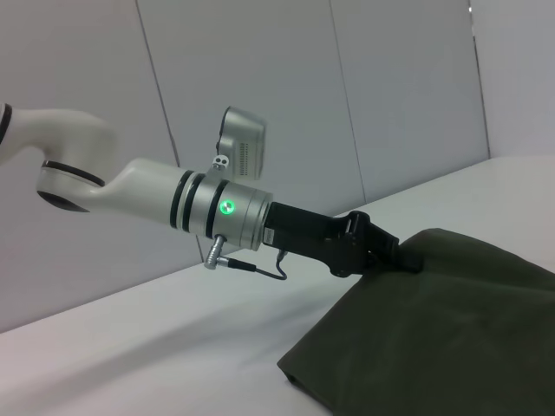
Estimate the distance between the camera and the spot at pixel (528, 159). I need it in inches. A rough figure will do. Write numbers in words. forty-seven inches
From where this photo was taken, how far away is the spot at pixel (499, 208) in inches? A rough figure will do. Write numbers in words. thirty-four inches
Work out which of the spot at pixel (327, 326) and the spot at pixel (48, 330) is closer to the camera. the spot at pixel (327, 326)
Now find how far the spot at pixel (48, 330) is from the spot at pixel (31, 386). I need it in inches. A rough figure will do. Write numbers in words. seven inches
